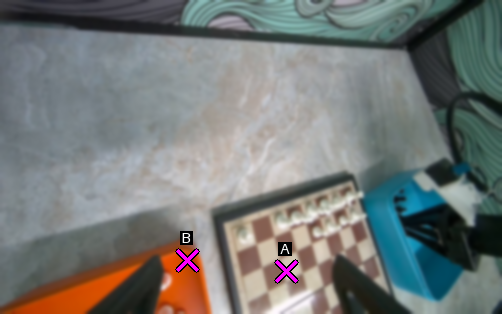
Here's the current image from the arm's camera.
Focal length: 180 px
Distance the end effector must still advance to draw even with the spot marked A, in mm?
106 millimetres
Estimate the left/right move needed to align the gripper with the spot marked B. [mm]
left: 79 millimetres
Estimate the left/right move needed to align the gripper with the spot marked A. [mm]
right: 59 millimetres
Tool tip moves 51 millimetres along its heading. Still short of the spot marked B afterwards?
yep
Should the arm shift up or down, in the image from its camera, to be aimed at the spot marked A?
down
